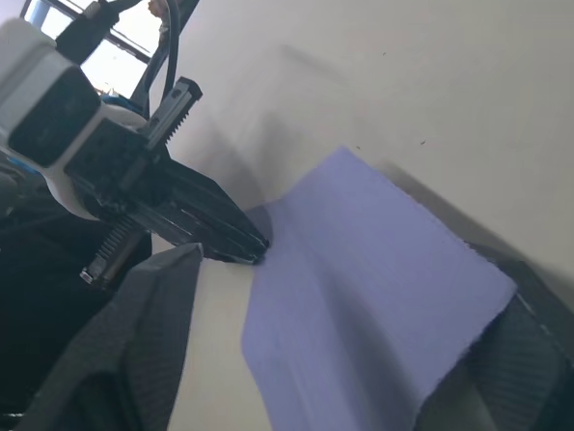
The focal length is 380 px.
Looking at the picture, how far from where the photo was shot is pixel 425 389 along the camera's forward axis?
0.268 feet

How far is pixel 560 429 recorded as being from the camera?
61 mm

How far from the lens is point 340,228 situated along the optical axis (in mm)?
130

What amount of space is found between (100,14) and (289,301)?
0.14 m

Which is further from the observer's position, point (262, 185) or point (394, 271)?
point (262, 185)

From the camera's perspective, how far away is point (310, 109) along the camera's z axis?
19.6cm

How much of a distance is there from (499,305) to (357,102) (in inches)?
4.38

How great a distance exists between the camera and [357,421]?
0.10 metres

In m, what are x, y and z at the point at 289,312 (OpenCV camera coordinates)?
(0.001, 0.035, 0.139)

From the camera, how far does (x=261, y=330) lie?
151mm

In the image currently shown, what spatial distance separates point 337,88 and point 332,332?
0.12m

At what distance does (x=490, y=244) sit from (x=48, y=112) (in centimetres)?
16.3

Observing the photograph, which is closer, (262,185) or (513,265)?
(513,265)

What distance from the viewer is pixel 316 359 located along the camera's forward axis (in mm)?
121

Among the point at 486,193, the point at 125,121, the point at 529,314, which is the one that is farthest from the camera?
the point at 125,121

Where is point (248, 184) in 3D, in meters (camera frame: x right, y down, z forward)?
(-0.022, -0.018, 0.220)

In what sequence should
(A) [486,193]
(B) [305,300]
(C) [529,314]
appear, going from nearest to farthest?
(C) [529,314]
(A) [486,193]
(B) [305,300]

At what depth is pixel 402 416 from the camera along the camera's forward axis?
84 mm

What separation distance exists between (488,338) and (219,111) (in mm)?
271

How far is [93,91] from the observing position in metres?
0.16

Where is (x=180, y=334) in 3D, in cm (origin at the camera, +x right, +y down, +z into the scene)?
(-2.4, 2.7, 8.7)

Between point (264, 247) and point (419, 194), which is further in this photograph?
point (264, 247)

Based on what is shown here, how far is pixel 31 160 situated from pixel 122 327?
13.0 centimetres
